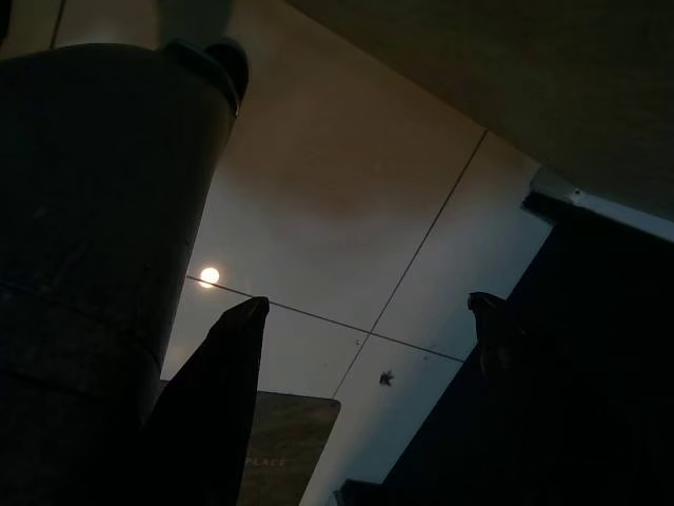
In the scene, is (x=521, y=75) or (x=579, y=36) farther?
(x=521, y=75)

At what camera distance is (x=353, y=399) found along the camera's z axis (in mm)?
871

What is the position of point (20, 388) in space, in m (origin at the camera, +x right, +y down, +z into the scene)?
(-0.062, 0.030, 0.082)

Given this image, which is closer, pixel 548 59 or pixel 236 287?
pixel 548 59

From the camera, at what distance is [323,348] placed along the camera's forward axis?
80.0 cm

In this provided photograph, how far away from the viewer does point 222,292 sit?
700 millimetres

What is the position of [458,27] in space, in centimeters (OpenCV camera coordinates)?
(8.4, -14.7, 29.8)

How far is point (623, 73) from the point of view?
0.236 m

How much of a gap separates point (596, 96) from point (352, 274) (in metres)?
0.516

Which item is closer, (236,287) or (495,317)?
(495,317)

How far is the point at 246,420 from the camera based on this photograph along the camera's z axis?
88 millimetres

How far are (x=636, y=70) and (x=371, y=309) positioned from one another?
2.037 feet

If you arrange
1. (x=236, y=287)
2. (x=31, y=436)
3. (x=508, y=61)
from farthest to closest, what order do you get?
1. (x=236, y=287)
2. (x=508, y=61)
3. (x=31, y=436)

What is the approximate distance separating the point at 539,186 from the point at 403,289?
30.8 centimetres

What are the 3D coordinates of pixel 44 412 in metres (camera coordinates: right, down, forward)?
(-0.058, 0.034, 0.082)

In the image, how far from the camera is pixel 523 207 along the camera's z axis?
2.642 ft

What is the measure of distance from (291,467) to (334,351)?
31.2cm

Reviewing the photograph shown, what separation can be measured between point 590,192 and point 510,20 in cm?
49.9

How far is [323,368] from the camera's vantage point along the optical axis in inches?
32.20

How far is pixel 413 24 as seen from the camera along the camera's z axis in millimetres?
340

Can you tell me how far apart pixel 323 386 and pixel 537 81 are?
0.683 meters

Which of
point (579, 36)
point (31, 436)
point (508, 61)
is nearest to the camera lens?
point (31, 436)

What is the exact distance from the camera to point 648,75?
22.4 cm
